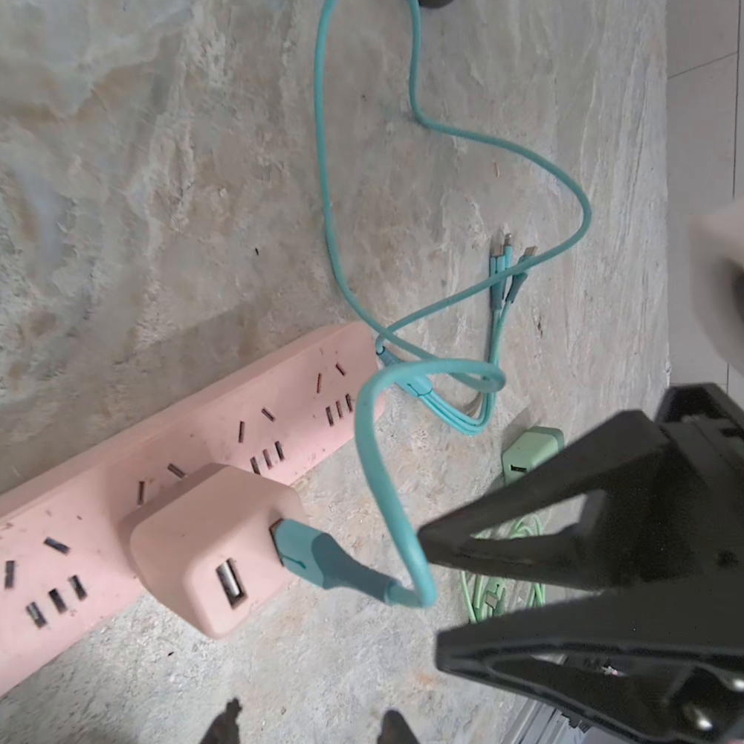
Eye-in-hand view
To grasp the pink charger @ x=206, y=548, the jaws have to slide left.
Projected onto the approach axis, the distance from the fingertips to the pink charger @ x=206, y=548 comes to 4.2 centimetres.
